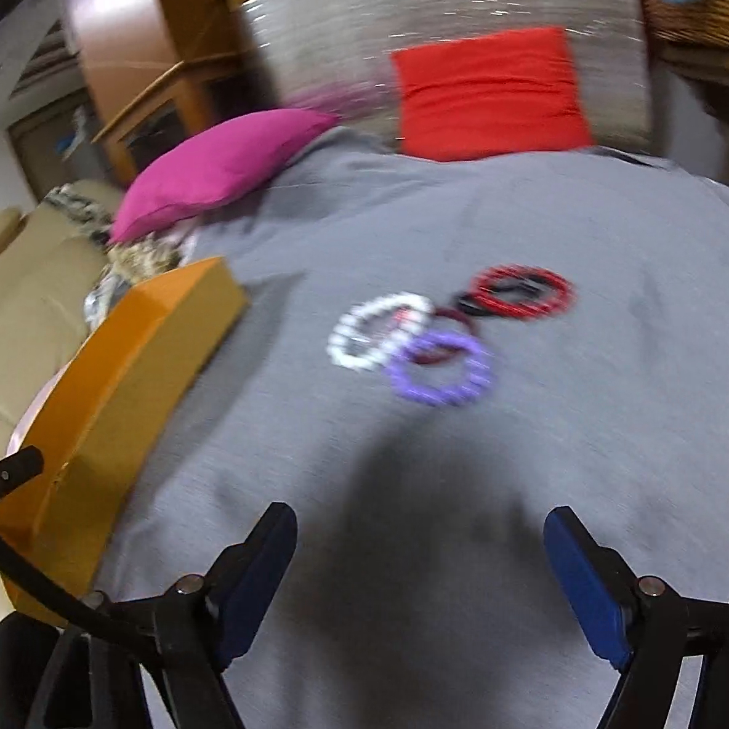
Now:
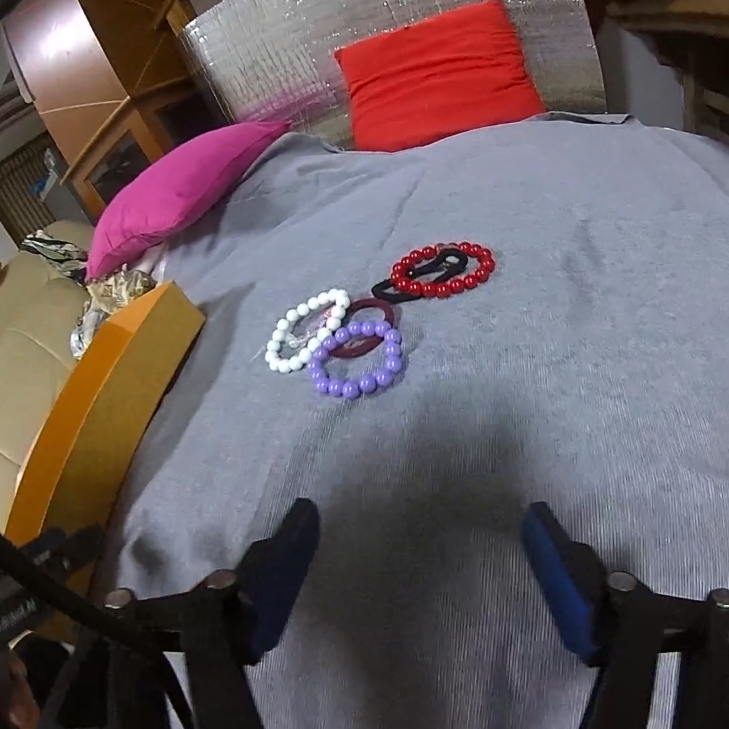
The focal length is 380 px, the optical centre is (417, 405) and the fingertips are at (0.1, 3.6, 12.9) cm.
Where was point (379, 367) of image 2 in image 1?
[463, 379]
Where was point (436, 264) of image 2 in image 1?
[515, 286]
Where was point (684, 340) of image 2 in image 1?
out of view
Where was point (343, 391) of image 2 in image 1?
[425, 398]
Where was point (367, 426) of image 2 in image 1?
[453, 436]
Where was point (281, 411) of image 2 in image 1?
[351, 410]
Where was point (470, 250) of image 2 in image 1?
[549, 278]
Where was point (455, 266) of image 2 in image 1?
[535, 291]
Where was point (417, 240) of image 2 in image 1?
[491, 259]
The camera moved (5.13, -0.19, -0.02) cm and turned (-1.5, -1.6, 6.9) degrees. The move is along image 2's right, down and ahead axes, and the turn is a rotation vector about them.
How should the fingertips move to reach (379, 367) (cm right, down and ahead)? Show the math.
In image 1: (463, 379)
Lens distortion: small
Without the rotation = (463, 379) rotated by (1.5, 1.6, -6.9) degrees = (470, 363)
Disparity in x = 470 - 379 = 91 px
Pixels from centre = 470 - 417 = 53 px
Depth = (focal length × move right - pixels from centre × move ahead) / disparity = (380 × 5.13 - 53 × (-0.02)) / 91 = (1949.4 - (-1.06)) / 91 = 1950.46 / 91 = 21.4 cm
Right of the camera = (x - centre x) × depth / focal length = (379 - 417) × 21.4 / 380 = -2.1 cm
Down from the camera = (y - centre y) × depth / focal length = (367 - 405) × 21.4 / 380 = -2.1 cm
From the fingertips = (right, down, depth) - fingertips = (-2.1, -2.1, 21.4) - (0.1, 3.6, 12.9) = (-2.2, -5.7, 8.5) cm
Between the fingers? no
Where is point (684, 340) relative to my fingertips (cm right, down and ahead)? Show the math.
In image 1: out of view, so can't triangulate
Estimated depth ≈ 16.4 cm
Right of the camera ≈ 14.3 cm
Down from the camera ≈ -3.5 cm
From the fingertips = (right, down, depth) - fingertips = (14.3, -3.5, 16.4) - (0.1, 3.6, 12.9) = (14.2, -7.1, 3.5) cm
Between the fingers? no
